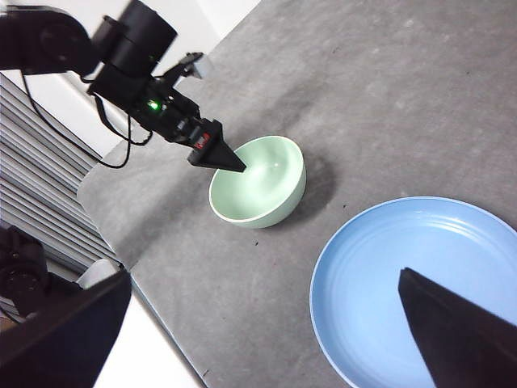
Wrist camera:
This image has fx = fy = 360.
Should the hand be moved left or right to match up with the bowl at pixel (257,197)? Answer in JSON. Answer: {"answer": "left"}
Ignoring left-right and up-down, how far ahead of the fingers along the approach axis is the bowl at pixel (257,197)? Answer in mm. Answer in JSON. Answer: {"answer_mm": 371}
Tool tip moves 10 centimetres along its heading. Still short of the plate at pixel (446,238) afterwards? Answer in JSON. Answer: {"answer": true}
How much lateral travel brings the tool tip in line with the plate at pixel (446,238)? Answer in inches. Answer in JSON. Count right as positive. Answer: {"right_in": 7.1}
